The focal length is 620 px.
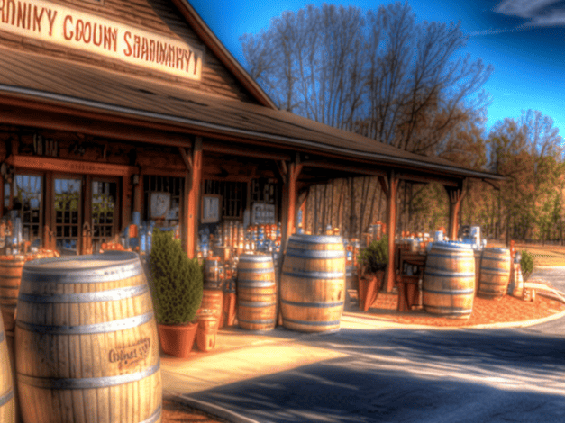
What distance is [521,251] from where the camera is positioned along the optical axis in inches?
643

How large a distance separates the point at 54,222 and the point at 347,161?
21.3 ft

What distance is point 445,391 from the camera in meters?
6.50

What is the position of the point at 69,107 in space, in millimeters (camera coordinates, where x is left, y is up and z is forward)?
(2818, 1380, 8020)

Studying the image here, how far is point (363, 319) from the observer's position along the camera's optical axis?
1058cm

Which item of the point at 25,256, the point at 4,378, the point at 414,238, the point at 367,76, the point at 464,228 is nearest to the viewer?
the point at 4,378

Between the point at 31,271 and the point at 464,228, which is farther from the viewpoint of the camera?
the point at 464,228

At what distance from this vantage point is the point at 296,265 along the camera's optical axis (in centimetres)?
908

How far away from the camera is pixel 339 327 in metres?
9.46

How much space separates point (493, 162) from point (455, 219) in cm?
2725

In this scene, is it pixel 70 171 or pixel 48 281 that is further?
pixel 70 171

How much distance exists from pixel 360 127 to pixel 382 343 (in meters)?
26.7

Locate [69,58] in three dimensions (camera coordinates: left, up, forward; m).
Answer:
(4.02, 2.89, 11.45)

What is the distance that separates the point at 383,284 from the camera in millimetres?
13255

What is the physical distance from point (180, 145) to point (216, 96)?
4.99 metres

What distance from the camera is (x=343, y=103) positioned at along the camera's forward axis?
35395 mm

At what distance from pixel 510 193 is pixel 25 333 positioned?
42.2 metres

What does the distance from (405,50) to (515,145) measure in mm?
13721

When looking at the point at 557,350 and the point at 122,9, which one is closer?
the point at 557,350

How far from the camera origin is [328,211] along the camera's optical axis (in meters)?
34.0

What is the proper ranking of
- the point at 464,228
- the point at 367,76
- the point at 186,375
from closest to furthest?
the point at 186,375
the point at 464,228
the point at 367,76

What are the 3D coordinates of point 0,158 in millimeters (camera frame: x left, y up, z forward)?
(4906, 920, 10421)

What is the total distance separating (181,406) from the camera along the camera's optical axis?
17.8 ft
